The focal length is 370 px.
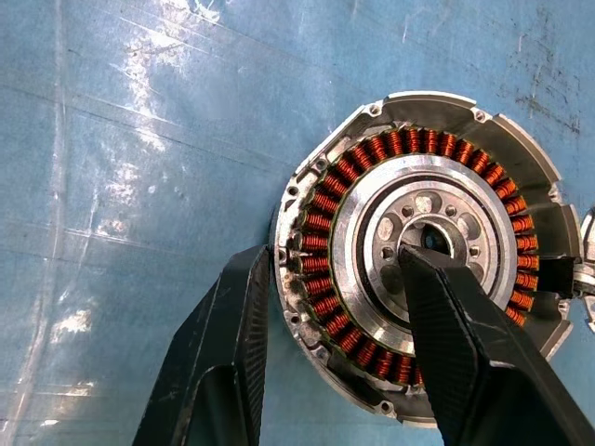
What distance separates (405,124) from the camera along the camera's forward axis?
0.113 meters

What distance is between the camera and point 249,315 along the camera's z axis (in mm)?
72

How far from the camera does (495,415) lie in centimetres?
6.2

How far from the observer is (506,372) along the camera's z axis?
59 millimetres

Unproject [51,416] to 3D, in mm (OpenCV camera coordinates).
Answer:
(-58, 47, 88)

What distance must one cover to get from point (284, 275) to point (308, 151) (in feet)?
0.153

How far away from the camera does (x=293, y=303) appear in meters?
0.104

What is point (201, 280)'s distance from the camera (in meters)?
0.107

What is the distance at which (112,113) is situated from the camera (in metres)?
0.102

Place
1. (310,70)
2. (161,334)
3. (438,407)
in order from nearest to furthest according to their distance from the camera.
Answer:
(438,407) < (161,334) < (310,70)

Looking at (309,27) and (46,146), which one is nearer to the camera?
(46,146)

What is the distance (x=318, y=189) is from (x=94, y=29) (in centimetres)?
7.8

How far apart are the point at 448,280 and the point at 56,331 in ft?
0.308

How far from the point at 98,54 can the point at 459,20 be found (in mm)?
161

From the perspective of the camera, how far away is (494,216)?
11.1 centimetres

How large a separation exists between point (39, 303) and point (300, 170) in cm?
7.5

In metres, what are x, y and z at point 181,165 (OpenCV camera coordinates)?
(-0.033, -0.018, 0.109)

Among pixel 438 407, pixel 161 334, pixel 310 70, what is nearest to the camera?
pixel 438 407

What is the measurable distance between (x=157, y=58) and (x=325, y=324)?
93 mm

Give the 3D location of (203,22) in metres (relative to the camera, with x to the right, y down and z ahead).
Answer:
(-0.029, -0.065, 0.117)

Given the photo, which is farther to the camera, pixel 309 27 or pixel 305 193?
pixel 309 27

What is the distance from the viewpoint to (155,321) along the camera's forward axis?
0.101m
